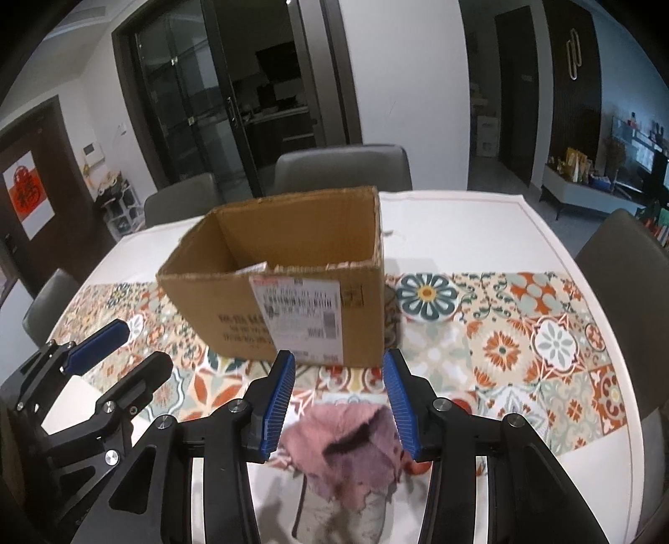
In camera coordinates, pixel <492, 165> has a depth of 247 centimeters.
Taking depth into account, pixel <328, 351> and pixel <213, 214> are 24 centimeters apart.
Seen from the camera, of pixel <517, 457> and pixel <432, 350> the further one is pixel <432, 350>.
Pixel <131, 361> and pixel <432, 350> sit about 48 centimeters from each other.
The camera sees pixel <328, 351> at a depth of 26 centimeters.
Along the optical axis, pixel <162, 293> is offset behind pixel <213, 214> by 14 centimeters.
